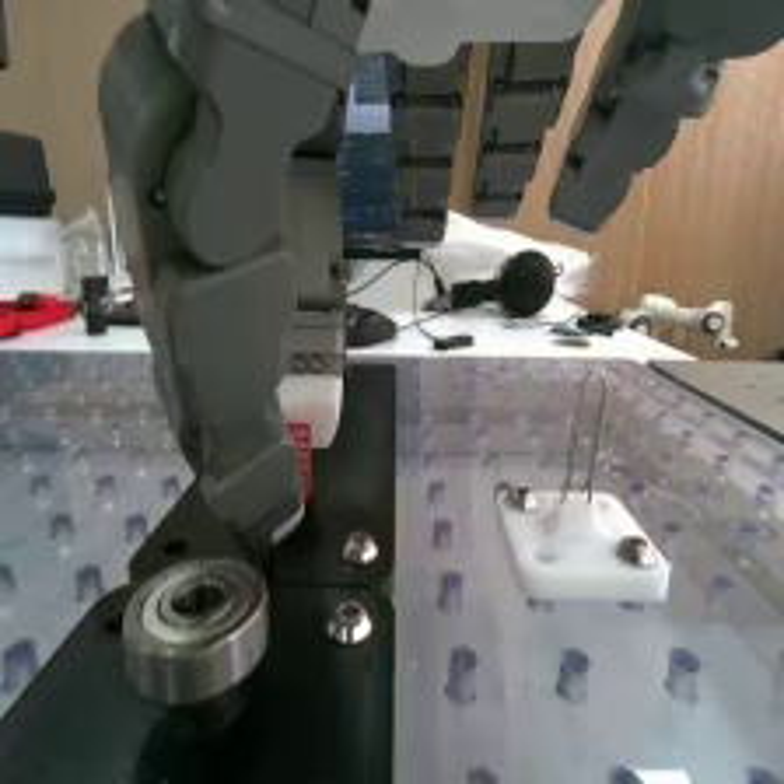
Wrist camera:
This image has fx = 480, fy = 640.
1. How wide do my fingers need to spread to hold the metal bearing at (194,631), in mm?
23 millimeters
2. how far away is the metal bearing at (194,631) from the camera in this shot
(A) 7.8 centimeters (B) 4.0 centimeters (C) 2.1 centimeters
A
